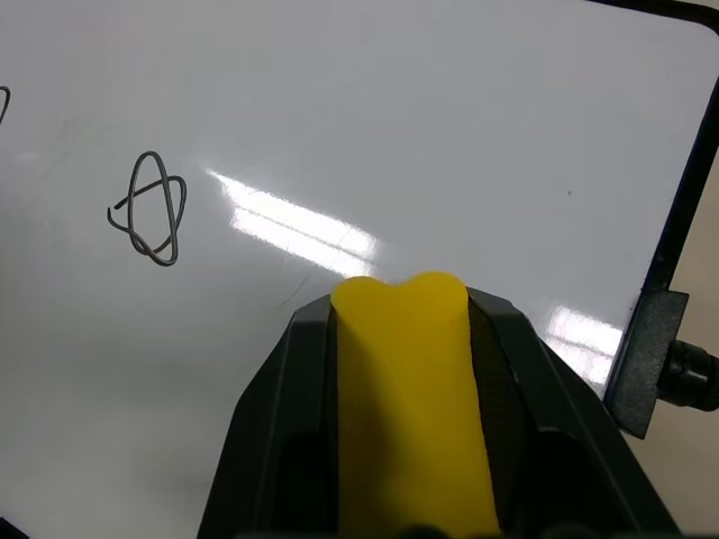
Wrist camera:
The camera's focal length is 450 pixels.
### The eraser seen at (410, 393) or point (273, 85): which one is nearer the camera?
the eraser seen at (410, 393)

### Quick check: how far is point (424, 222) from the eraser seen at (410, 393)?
1.8 inches

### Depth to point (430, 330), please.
3.6 inches

